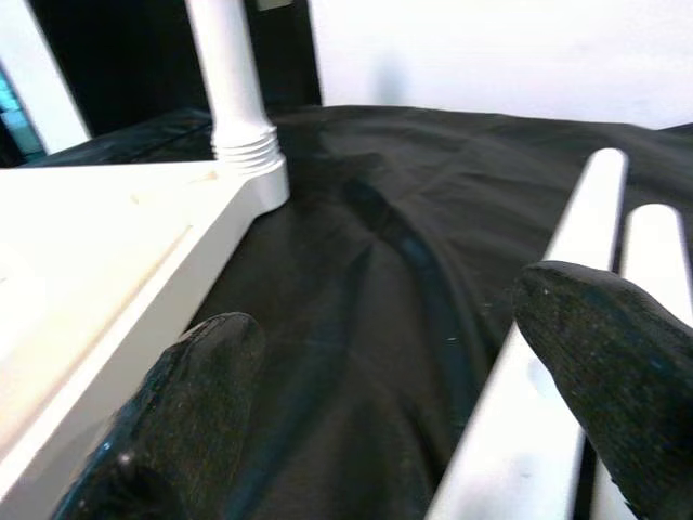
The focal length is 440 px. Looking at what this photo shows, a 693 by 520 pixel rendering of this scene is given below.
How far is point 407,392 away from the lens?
0.190 m

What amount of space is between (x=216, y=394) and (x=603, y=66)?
517mm

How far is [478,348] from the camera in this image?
0.204 metres

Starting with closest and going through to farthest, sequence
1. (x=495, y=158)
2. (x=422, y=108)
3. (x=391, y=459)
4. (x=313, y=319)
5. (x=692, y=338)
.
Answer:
1. (x=692, y=338)
2. (x=391, y=459)
3. (x=313, y=319)
4. (x=495, y=158)
5. (x=422, y=108)

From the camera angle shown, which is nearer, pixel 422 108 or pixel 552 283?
pixel 552 283

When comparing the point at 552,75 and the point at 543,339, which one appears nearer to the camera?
the point at 543,339

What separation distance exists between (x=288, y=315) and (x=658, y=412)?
196 mm

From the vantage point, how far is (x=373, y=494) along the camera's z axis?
154 mm

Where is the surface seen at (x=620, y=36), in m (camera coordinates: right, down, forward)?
(0.271, -0.217, 0.432)

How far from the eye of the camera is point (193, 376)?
0.072m

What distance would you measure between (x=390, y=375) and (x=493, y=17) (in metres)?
0.457

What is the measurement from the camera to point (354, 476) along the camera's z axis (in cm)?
16.0

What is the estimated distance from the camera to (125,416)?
0.207 ft

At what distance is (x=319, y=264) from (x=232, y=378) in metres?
0.202

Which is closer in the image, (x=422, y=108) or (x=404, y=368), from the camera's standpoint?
(x=404, y=368)

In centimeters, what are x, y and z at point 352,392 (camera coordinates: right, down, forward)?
(0.2, 6.0, 19.1)

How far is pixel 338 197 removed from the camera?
0.367 meters

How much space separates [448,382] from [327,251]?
0.439 feet

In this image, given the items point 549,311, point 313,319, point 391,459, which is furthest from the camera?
point 313,319

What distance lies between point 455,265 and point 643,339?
194 mm

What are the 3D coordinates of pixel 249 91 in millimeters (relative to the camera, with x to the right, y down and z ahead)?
(-71, -120, 319)

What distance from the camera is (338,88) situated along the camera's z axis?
0.639m

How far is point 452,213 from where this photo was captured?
318 mm
